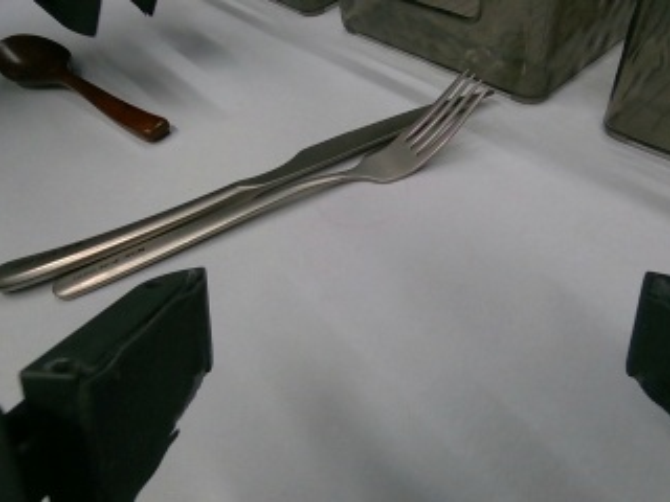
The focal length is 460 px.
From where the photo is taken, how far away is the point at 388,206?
0.608 feet

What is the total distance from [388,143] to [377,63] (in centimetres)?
7.1

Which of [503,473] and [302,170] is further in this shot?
[302,170]

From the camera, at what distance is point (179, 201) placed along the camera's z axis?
215 mm

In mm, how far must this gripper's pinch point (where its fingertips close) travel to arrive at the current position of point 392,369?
43

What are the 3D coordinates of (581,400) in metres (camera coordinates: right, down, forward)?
(0.069, 0.042, 0.122)

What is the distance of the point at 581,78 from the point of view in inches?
8.29

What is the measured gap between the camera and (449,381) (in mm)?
135

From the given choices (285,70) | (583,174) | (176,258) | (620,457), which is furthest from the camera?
(285,70)

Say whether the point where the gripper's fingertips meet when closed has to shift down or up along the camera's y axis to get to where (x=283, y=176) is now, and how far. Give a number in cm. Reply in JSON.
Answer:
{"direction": "up", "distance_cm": 3.9}

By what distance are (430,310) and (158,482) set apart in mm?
97

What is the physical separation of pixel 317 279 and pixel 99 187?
0.135 metres

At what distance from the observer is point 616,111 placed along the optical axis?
0.583ft

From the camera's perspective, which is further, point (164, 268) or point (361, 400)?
point (164, 268)

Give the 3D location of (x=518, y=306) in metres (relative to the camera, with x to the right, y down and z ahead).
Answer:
(0.060, 0.018, 0.144)

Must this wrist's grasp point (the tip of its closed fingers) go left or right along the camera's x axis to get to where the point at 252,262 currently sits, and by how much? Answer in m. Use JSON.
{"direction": "left", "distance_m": 0.050}

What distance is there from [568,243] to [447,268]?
44mm

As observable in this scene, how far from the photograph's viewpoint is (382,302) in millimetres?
158

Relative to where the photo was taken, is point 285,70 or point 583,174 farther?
point 285,70

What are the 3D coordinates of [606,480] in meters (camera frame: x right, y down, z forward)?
(0.069, 0.058, 0.109)

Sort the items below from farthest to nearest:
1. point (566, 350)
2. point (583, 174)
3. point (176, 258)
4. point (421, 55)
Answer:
1. point (421, 55)
2. point (176, 258)
3. point (583, 174)
4. point (566, 350)

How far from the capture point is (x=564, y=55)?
7.83 inches

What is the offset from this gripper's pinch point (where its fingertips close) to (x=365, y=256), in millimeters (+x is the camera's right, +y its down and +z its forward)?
(-6, -4, 61)

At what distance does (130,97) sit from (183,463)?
232 millimetres

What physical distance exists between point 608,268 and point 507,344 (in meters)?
0.045

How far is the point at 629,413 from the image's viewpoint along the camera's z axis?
0.117 m

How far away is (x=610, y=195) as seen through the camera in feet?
0.534
